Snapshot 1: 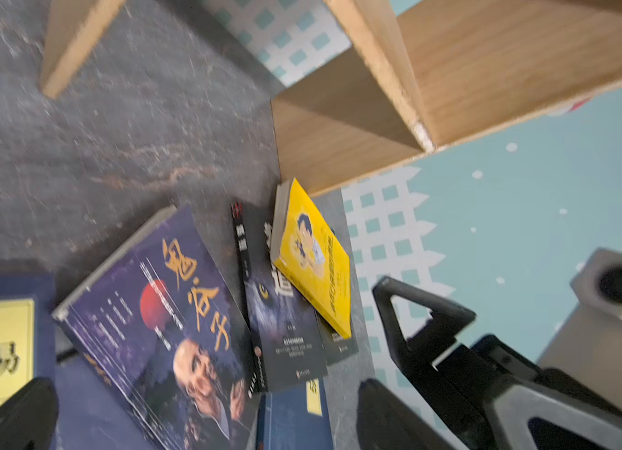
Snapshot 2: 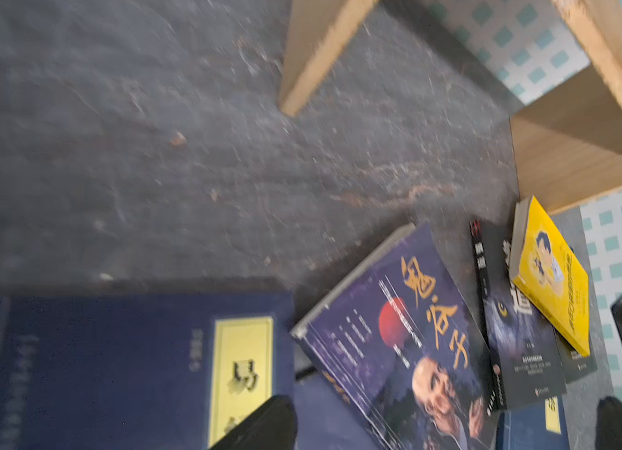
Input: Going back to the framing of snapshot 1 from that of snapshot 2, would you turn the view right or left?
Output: right
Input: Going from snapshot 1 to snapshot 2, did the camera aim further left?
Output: yes
